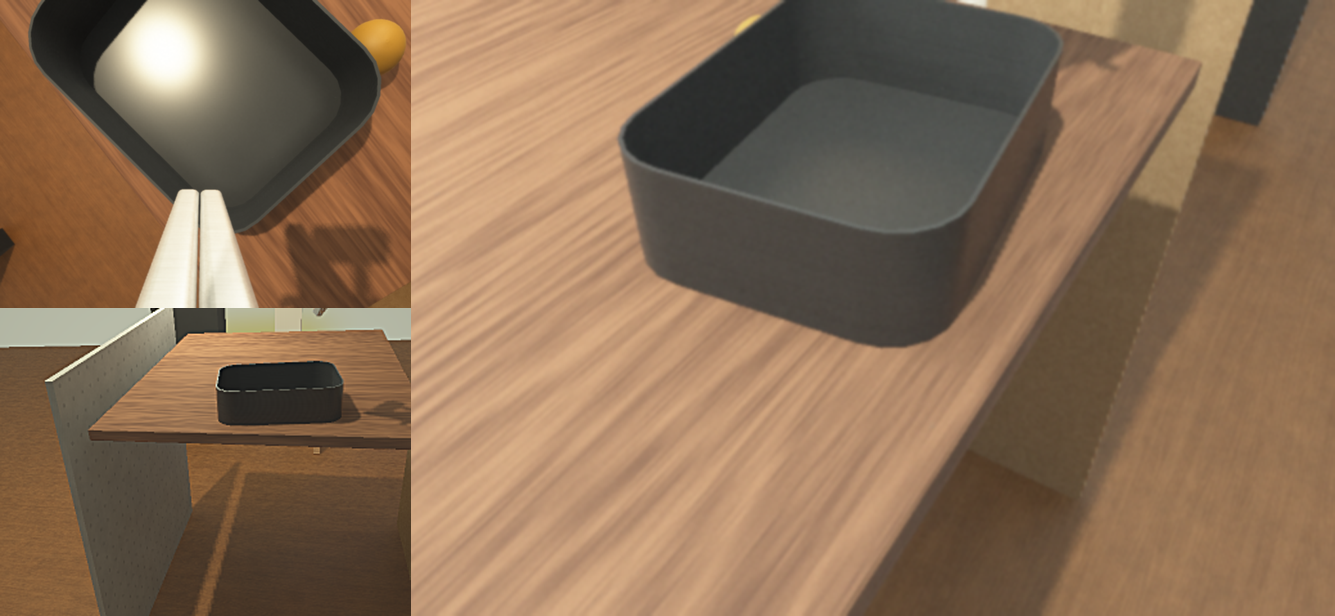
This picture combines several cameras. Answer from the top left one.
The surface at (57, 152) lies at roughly 136.9 centimetres from the camera.
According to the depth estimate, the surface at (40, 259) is 143.9 centimetres from the camera.
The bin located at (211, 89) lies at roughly 32.6 centimetres from the camera.
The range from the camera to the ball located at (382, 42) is 25.0 centimetres.
